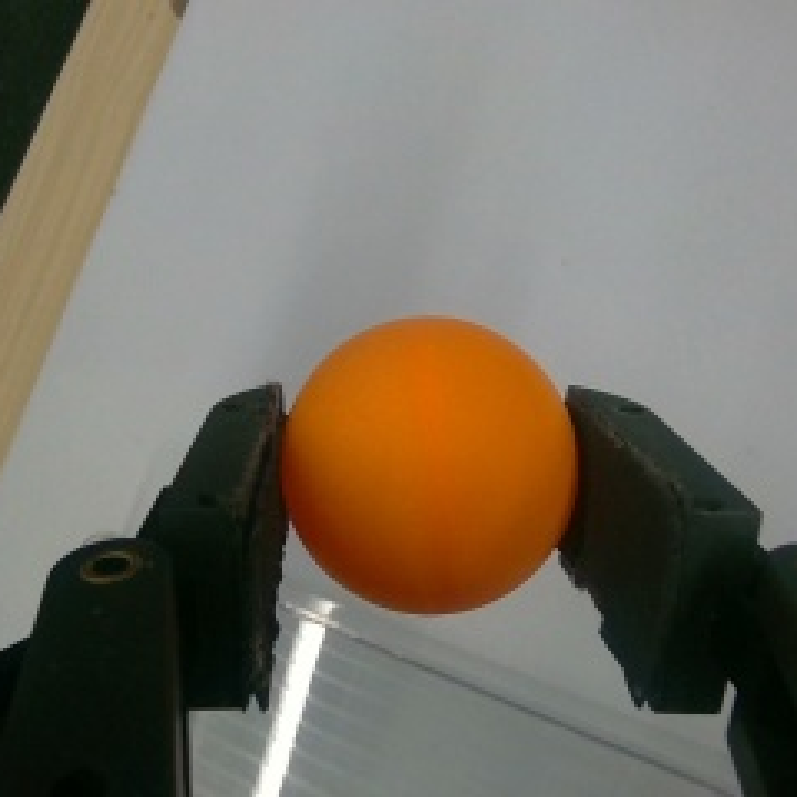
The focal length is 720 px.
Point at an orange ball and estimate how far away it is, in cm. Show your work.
Location: (426, 466)
Edge pixels: (283, 466), (576, 466)
Apparent size = 576 − 283 = 293 px
True size ≈ 3.5 cm
Distance from the camera = focal length × true size ÷ apparent size = 720 × 3.5 ÷ 293 = 8.6 cm
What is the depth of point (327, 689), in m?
0.30
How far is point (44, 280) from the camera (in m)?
0.44
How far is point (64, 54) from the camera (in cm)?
147.5
